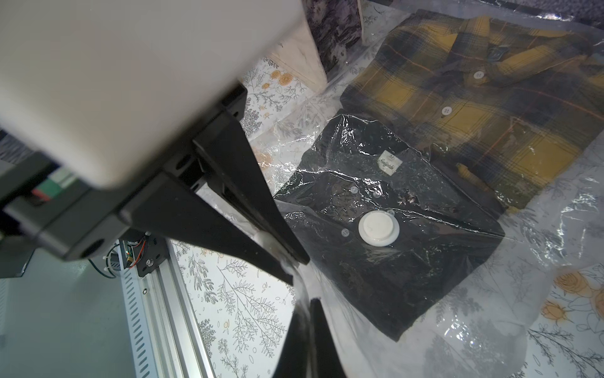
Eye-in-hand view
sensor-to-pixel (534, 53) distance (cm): 28.7
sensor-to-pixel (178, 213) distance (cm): 8.1
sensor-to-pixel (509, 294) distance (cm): 24.8
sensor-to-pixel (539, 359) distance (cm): 22.2
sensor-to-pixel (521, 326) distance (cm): 23.5
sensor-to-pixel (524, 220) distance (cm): 26.9
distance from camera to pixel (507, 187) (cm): 25.6
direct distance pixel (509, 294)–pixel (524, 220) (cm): 9.0
